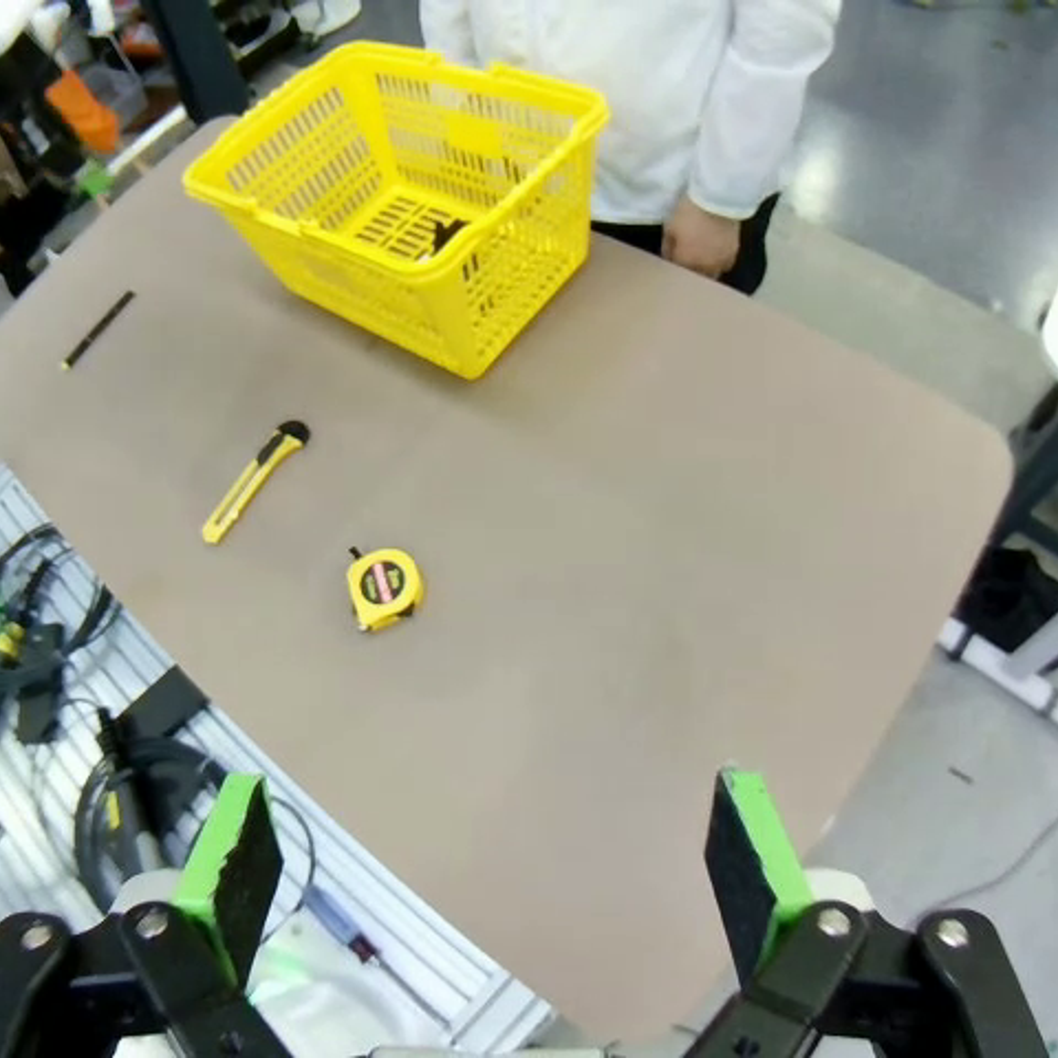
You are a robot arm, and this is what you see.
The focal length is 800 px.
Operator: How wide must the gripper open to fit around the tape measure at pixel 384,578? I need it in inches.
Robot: 2.4 in.
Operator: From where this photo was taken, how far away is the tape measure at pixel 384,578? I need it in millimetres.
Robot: 648 mm.
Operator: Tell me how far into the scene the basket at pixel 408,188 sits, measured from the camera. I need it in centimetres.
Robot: 86.7 cm.
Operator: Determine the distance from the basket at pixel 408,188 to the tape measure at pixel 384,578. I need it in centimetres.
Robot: 49.4 cm.
